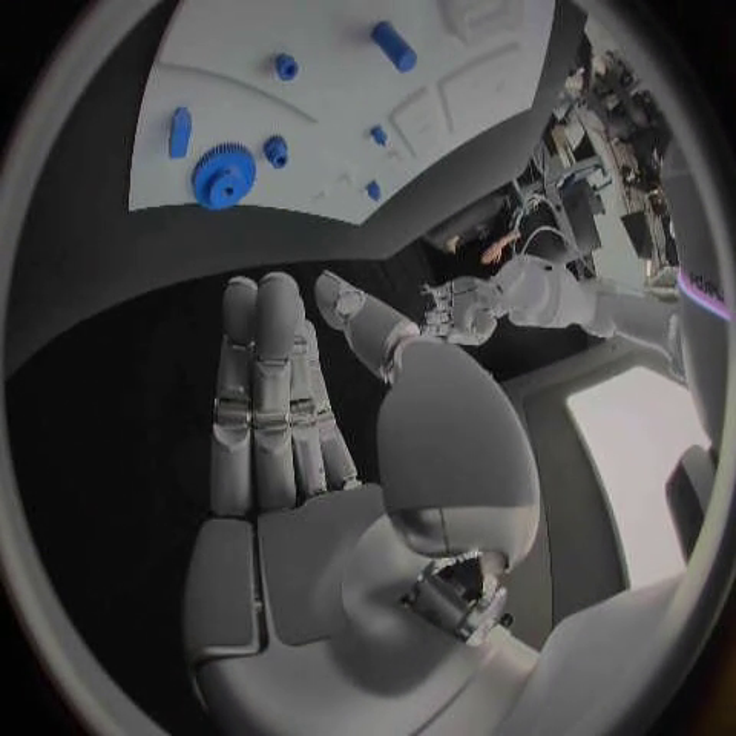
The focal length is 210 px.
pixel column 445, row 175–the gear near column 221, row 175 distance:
42.4 cm
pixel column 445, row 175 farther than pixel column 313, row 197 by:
10.1 cm
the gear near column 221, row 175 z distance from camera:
12.1 cm
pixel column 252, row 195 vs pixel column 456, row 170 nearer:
pixel column 252, row 195
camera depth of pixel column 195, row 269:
23.2 cm
